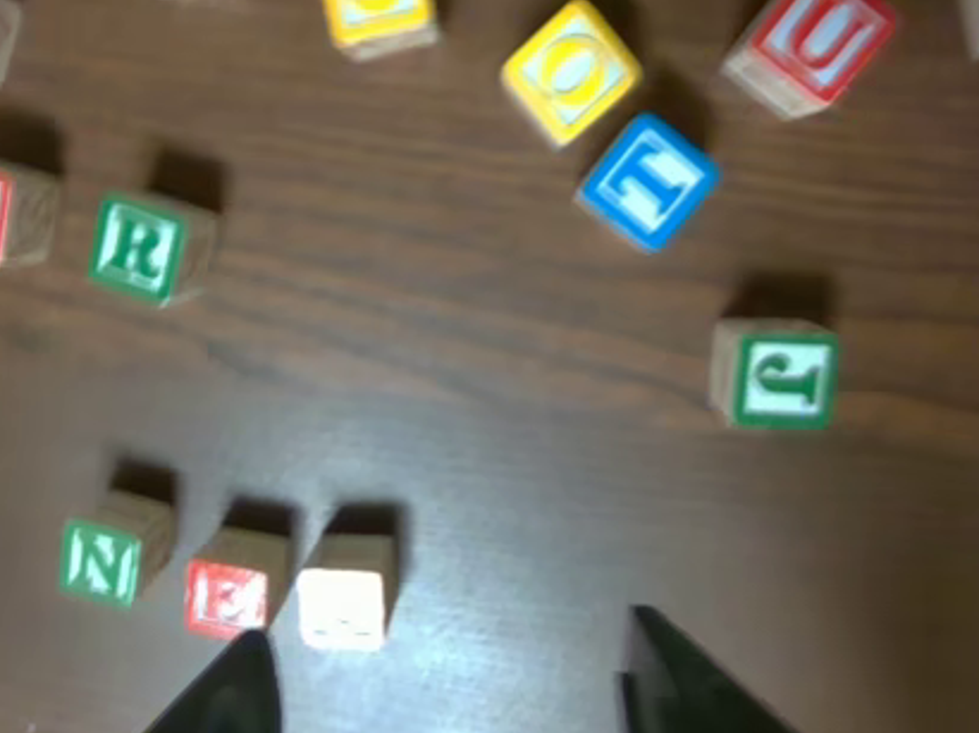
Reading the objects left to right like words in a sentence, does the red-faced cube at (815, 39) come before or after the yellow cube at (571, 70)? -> after
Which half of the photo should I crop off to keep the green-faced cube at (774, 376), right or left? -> left
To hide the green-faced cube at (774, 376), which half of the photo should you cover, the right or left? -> right
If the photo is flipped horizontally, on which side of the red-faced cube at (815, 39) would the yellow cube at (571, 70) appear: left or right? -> right
